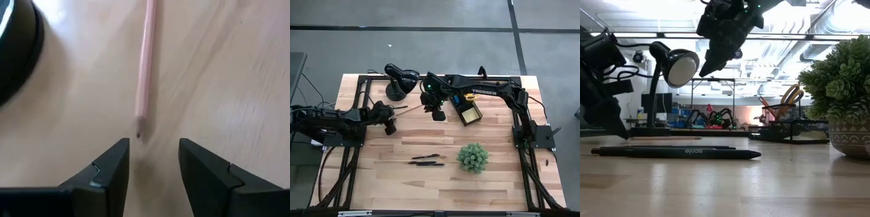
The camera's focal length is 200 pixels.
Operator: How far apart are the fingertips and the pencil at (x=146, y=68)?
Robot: 50 millimeters.
